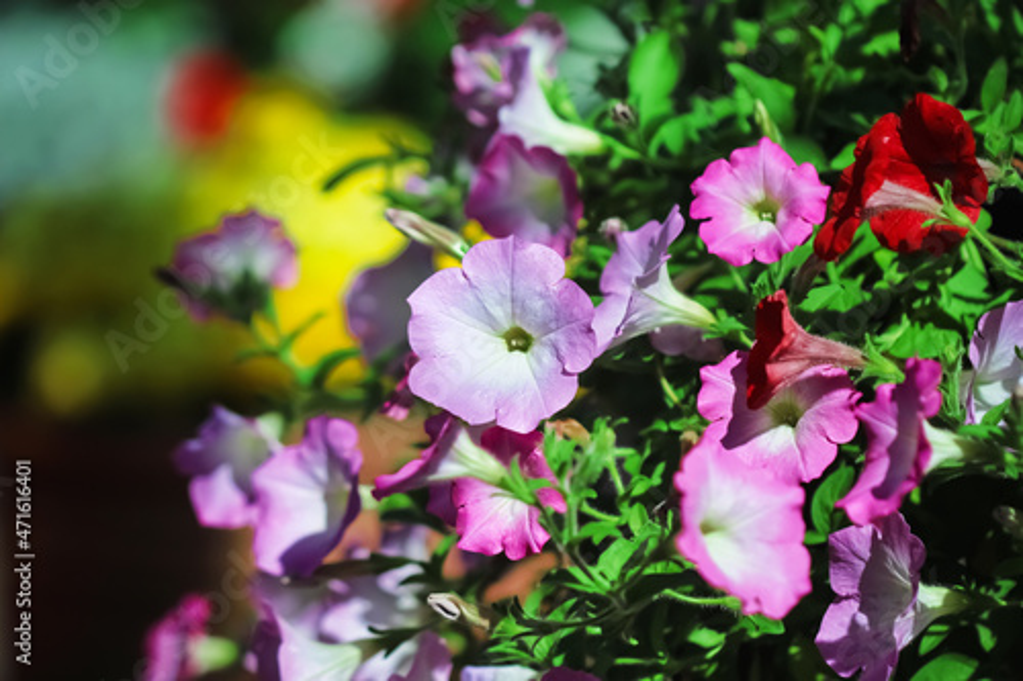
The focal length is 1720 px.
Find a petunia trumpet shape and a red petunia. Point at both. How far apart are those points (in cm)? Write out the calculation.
Petunia trumpet shape: at (502, 336), depth: about 53.1 cm
Red petunia: at (907, 183), depth: about 51.5 cm
Offset across the image: about 13.0 cm
Depth offset = 53.1 - 51.5 = 1.6 cm
Straight-line distance = sqrt(offset across the image^2 + depth offset^2) = sqrt(13.0^2 + 1.6^2) = 13.1 cm
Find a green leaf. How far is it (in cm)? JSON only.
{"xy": [653, 76], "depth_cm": 63.2}
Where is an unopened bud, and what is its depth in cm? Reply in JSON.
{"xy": [428, 232], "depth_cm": 58.6}
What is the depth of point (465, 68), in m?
0.688
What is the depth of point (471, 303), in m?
0.523
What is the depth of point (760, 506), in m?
0.477
